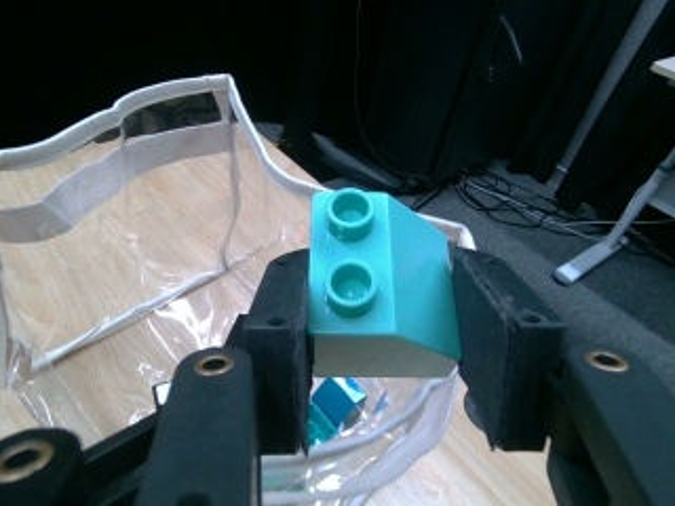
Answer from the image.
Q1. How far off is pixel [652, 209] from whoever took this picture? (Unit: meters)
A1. 1.76 meters

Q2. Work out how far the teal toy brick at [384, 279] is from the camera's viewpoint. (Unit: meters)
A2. 0.09 meters

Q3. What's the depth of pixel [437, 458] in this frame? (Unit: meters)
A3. 0.36 meters

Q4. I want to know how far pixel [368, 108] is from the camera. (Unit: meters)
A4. 1.63 meters

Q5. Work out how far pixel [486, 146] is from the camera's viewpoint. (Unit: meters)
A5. 1.89 meters

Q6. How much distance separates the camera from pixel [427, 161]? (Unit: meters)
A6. 1.67 meters

